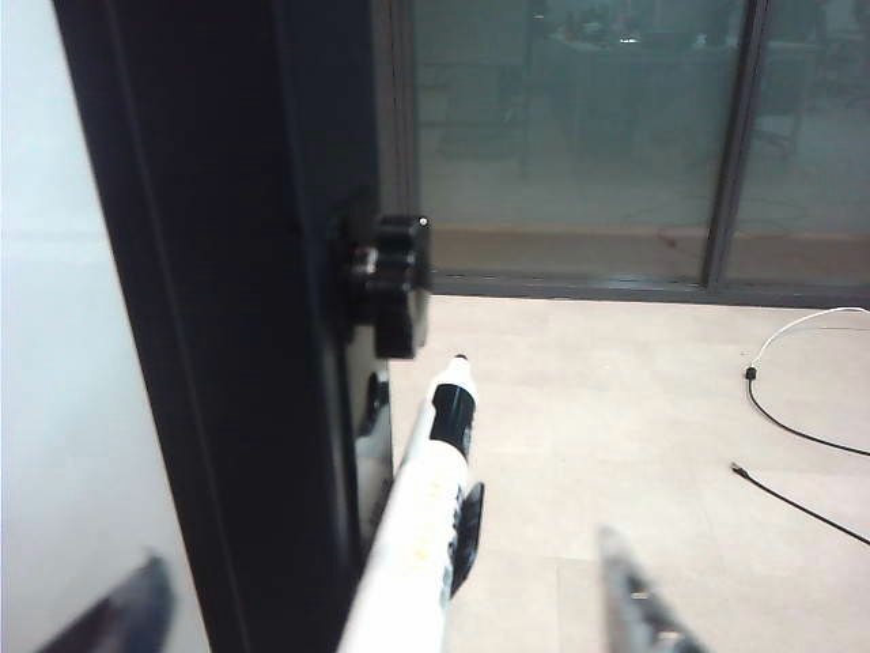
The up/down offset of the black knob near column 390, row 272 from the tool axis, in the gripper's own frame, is 4 cm up.
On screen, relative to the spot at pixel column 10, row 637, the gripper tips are higher.
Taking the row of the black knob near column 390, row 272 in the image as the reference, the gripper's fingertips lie below it.
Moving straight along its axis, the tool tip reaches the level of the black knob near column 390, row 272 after 2 cm.
